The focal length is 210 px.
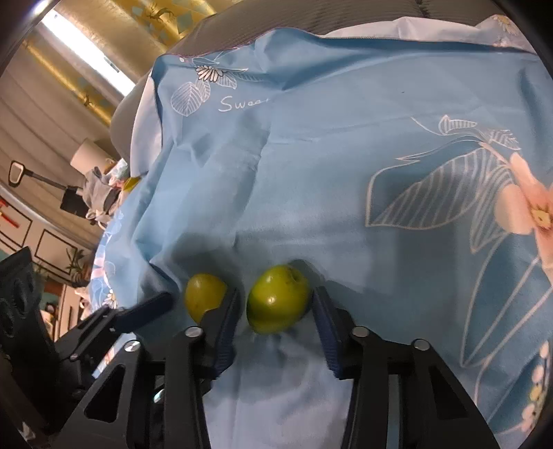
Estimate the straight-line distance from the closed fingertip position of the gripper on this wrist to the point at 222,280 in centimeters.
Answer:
4.4

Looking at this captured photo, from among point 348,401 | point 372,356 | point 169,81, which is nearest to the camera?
point 372,356

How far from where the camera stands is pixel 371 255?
11.0cm

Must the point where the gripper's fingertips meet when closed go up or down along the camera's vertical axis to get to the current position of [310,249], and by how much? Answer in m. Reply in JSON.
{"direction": "up", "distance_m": 0.029}

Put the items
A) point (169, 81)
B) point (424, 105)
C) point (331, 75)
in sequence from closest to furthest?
point (424, 105) < point (331, 75) < point (169, 81)

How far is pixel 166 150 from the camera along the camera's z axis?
343 mm

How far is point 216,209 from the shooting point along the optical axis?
6.31 inches

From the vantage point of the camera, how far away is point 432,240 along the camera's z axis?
9.4 cm

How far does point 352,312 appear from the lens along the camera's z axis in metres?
0.109

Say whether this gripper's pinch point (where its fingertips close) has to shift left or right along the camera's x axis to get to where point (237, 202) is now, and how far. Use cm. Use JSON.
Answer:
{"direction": "left", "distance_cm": 3.0}

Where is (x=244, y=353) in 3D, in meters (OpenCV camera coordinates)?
(-0.022, 0.081, 0.131)

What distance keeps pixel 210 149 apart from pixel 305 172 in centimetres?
17.3

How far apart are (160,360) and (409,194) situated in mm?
136

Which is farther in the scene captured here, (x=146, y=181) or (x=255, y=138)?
(x=146, y=181)

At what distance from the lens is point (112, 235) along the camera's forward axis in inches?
13.08

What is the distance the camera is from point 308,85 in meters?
0.256

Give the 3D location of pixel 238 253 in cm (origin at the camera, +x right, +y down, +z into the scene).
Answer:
(-2.5, 1.1, 14.1)

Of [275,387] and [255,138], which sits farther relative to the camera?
[255,138]

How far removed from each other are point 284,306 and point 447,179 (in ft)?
0.369

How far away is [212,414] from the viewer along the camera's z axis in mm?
116

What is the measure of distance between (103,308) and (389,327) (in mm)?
210

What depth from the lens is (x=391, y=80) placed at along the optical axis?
0.571 feet

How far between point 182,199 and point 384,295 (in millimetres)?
228

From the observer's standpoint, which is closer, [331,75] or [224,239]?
[224,239]

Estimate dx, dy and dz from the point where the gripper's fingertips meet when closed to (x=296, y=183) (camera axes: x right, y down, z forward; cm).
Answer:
(1.4, -7.4, 1.7)

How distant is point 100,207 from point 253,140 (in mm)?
554

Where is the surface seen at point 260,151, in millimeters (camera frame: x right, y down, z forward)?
(-15, -87, 203)
